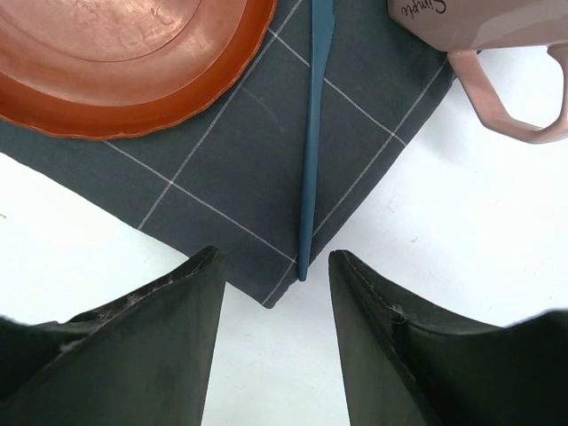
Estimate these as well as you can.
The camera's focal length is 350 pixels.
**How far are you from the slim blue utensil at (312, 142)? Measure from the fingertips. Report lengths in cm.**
Distance is 8.2 centimeters.

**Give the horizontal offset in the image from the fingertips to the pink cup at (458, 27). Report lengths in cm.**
7.7 centimeters to the right, roughly.

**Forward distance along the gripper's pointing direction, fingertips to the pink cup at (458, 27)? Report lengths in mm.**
Roughly 71 millimeters ahead of the tips.

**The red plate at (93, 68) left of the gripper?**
Yes.

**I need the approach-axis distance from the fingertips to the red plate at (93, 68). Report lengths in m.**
0.079 meters ahead.

